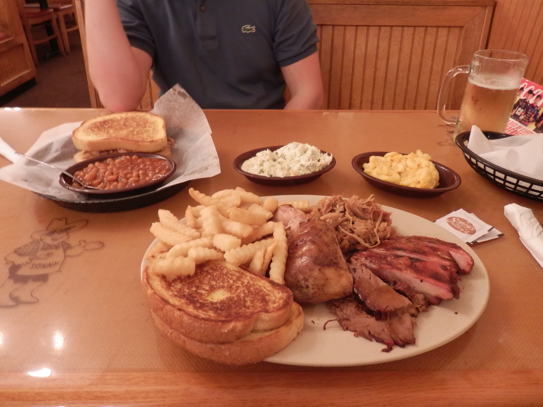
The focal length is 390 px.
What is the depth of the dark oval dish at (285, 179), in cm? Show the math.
Endpoints: (232, 165), (334, 165)
Real span ≈ 15.8 cm
Span in the image = 334 − 232 = 102 px
Distance = focal length × real span ÷ span in the image = 390 × 15.8 ÷ 102 = 60.4 cm
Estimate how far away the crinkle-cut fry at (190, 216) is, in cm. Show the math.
Endpoints: (190, 205), (190, 227)
Real span ≈ 2.6 cm
Span in the image = 227 − 205 = 22 px
Distance = focal length × real span ÷ span in the image = 390 × 2.6 ÷ 22 = 46.1 cm
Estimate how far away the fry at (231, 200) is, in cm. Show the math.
Endpoints: (219, 201), (240, 198)
Real span ≈ 2.6 cm
Span in the image = √((240 − 219)² + (201 − 198)²) = 21 px
Distance = focal length × real span ÷ span in the image = 390 × 2.6 ÷ 21 = 48.3 cm
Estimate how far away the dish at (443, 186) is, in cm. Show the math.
Endpoints: (351, 162), (460, 183)
Real span ≈ 16.8 cm
Span in the image = √((460 − 351)² + (183 − 162)²) = 111 px
Distance = focal length × real span ÷ span in the image = 390 × 16.8 ÷ 111 = 59.0 cm
